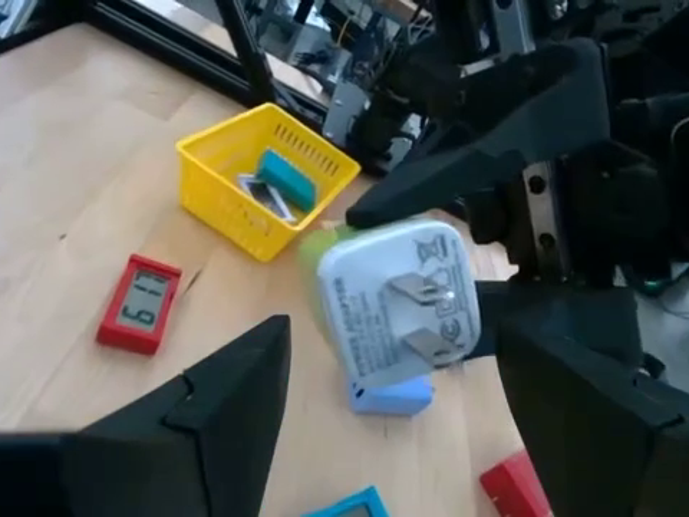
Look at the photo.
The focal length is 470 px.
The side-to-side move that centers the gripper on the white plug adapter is 0.002m to the left.
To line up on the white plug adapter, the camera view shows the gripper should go up.
